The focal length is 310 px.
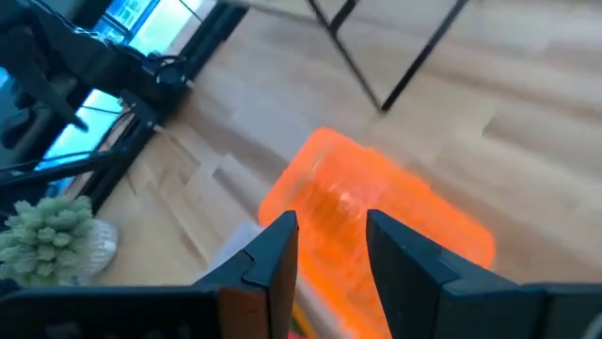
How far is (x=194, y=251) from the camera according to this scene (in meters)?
0.43

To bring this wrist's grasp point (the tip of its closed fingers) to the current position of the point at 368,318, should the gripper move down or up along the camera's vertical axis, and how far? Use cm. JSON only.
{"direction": "down", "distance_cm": 11.9}

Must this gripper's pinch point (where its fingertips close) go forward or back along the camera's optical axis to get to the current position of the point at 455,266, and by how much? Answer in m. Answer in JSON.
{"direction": "back", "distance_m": 0.043}

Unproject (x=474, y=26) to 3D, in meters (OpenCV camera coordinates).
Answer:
(0.186, -0.162, 0.338)

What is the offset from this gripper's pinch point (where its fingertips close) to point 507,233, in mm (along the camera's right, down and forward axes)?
(159, 34, 148)

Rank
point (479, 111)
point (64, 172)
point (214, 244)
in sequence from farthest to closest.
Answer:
point (64, 172), point (214, 244), point (479, 111)

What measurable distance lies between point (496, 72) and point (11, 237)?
0.65 metres

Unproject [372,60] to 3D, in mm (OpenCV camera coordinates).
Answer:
(83, -142, 391)

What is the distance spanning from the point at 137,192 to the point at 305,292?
400 millimetres

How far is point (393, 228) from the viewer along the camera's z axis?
0.09 m

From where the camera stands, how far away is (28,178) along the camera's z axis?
1.668 feet

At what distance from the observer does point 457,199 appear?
285mm

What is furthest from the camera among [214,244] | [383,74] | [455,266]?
[214,244]

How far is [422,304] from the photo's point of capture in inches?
2.60

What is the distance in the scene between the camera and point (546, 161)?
26.2 cm

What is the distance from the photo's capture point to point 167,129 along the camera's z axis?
0.59 meters

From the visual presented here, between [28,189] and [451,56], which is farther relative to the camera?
[28,189]

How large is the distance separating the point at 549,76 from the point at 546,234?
15.0 cm

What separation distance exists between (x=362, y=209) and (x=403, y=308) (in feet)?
0.82

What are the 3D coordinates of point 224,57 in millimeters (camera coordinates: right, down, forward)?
(-161, -218, 585)

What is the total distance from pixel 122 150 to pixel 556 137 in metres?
0.67

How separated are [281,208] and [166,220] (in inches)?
9.11

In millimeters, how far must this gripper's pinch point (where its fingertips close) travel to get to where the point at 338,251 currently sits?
223

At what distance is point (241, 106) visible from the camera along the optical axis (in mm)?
503

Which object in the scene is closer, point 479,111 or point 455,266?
point 455,266

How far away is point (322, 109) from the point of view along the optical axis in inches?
16.00
